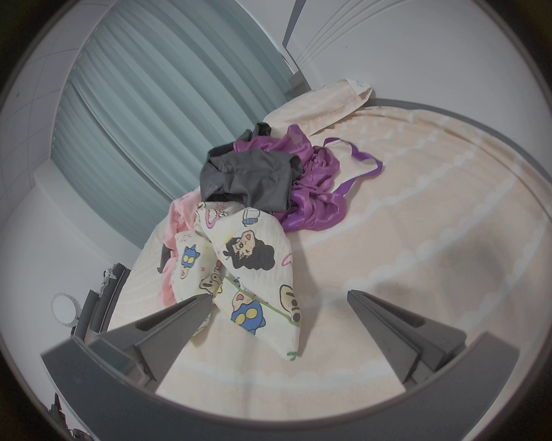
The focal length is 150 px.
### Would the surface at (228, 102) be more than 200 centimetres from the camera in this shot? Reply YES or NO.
NO.

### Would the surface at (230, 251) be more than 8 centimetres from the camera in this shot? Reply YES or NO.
YES.

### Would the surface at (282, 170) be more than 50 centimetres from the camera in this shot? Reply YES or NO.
NO.

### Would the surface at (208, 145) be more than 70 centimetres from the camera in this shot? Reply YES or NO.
YES.

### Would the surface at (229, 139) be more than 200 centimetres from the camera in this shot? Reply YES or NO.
NO.

